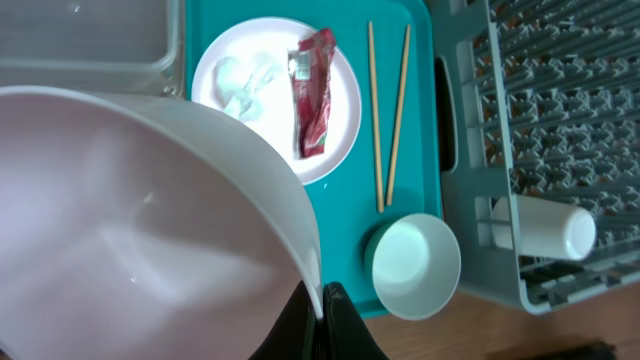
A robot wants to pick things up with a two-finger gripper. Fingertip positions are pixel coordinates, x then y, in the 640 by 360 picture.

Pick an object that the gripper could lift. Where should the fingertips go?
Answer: [[394, 288], [397, 318]]

